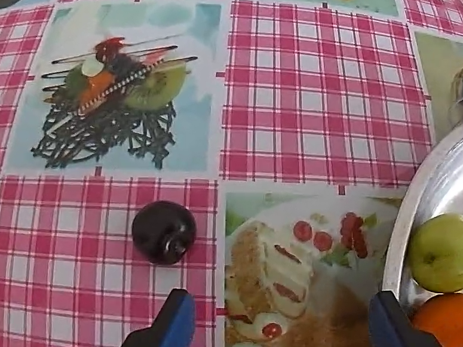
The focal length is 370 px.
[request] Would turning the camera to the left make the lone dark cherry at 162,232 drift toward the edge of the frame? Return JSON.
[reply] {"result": "no"}
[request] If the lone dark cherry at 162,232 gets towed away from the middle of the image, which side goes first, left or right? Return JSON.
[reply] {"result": "left"}
